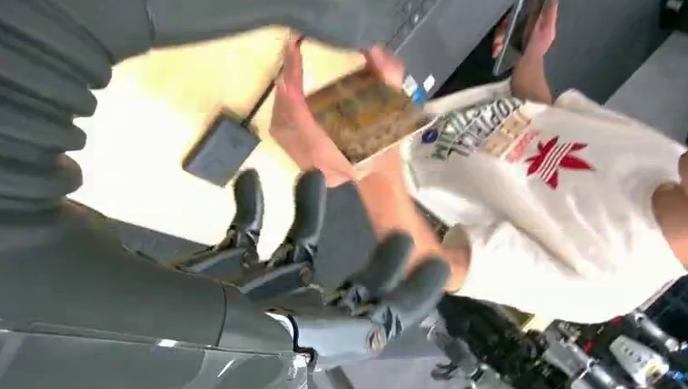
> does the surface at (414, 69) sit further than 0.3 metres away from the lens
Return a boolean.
true
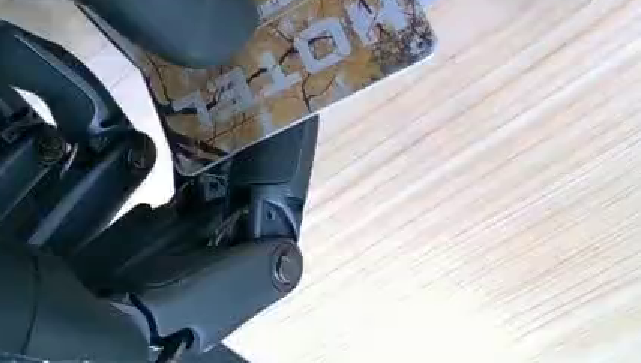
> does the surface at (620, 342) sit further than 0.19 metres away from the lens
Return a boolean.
true
